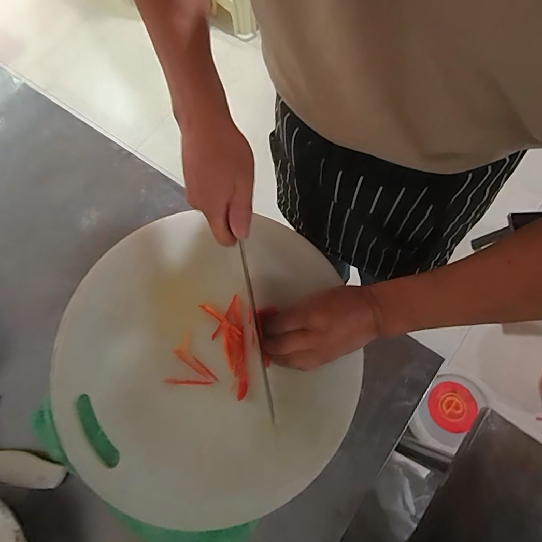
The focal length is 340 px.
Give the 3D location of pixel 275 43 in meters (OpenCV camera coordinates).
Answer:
(0.004, -0.193, 0.297)

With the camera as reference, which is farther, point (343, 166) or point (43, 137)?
point (43, 137)

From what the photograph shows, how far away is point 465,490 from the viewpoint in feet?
1.458

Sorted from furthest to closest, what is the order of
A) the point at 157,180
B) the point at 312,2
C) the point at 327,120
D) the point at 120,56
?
the point at 120,56, the point at 157,180, the point at 327,120, the point at 312,2

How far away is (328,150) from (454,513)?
18.46 inches

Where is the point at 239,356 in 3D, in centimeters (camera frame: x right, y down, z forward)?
(-3.8, 10.4, 41.2)

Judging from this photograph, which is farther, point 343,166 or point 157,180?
point 157,180

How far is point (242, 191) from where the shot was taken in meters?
0.339

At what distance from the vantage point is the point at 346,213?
438mm

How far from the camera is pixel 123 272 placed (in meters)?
0.449

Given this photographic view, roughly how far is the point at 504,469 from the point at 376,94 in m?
0.489

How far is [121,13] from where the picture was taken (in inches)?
72.59

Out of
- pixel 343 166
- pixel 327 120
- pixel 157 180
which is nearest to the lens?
pixel 327 120

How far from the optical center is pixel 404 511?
2.314 feet

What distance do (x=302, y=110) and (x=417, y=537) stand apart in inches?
21.70

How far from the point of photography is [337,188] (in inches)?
15.91

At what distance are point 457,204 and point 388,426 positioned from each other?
27.6 centimetres

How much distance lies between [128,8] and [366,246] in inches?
84.34

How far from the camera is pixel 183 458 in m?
0.379

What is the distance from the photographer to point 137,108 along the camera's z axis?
5.660 feet

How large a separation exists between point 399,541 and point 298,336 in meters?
0.566

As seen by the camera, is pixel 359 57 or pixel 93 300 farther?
pixel 93 300

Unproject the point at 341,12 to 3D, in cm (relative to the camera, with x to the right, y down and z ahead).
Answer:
(4.6, -16.7, 22.5)
